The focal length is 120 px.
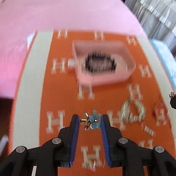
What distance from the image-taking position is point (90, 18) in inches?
31.26

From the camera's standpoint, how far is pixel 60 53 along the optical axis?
38.8 cm

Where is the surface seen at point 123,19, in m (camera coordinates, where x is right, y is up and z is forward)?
(0.297, 0.575, 0.870)

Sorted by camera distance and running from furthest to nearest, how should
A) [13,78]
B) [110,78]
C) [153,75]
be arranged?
1. [13,78]
2. [153,75]
3. [110,78]

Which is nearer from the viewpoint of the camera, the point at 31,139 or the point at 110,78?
the point at 31,139

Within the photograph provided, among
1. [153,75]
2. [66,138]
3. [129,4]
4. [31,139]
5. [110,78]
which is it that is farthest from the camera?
[129,4]

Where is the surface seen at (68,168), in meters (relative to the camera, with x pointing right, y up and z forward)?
(-0.043, -0.176, 0.218)

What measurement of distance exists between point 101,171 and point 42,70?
31.7cm

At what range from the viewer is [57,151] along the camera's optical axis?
70 mm

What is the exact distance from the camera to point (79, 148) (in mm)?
246

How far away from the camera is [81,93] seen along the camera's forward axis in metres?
0.320

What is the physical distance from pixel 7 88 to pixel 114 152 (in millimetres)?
710

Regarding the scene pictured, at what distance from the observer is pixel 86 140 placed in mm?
258

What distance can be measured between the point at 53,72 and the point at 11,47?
1.401ft

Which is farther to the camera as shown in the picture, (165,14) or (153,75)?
(165,14)

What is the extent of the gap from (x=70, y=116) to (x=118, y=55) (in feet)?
0.895

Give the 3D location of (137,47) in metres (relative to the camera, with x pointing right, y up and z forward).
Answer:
(0.210, 0.173, 0.467)

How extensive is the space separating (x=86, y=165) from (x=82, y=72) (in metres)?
0.222

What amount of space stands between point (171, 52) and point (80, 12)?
3.879 ft

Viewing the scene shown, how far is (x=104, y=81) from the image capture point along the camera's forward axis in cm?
34.2

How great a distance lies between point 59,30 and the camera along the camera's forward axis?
459mm

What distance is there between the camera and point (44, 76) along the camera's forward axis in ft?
1.093

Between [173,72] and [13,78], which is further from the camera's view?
[13,78]
